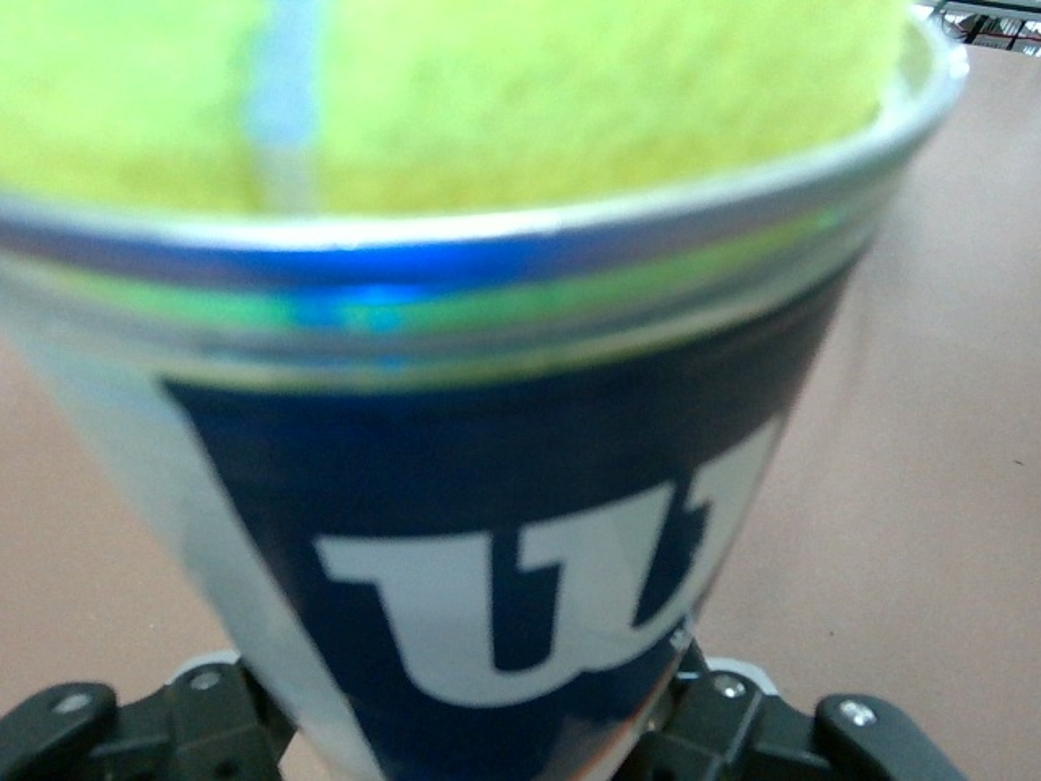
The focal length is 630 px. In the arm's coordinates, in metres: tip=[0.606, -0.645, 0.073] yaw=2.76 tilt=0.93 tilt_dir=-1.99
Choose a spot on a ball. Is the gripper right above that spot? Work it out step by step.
Ball: pixel (230, 106)
Spot straight below the gripper: (486, 635)
Error right in the image ≈ -0.026 m
Error up in the image ≈ -0.011 m, after correcting for the viewing angle (in raw pixels, the point is above the landing spot)
Image right, in the arm's axes = (cos(yaw), sin(yaw)) = (cos(2.76), sin(2.76)) = (-0.928, 0.372)
Image up, in the arm's axes = (-sin(yaw), cos(yaw)) = (-0.372, -0.928)
Move = error right · image right + error up · image up = -0.026 · (-0.928, 0.372) + (-0.011) · (-0.372, -0.928) = (0.028, 0.001) m
Target = tip + move = (0.606, -0.645) + (0.028, 0.001) = (0.634, -0.644) m
Length of the move = √(0.028² + 0.001²) = 0.028 m
Lined up (within 0.02 m)? 0.028 ≥ 0.02, so no
